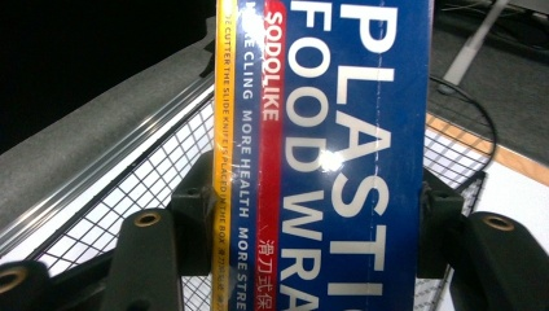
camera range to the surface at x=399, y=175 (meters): 0.07
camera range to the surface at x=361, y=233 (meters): 0.07
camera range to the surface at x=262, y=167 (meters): 0.07
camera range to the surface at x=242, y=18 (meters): 0.06
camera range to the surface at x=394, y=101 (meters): 0.06
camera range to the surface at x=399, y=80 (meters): 0.06
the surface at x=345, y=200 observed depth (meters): 0.07
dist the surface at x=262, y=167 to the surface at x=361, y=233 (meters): 0.03
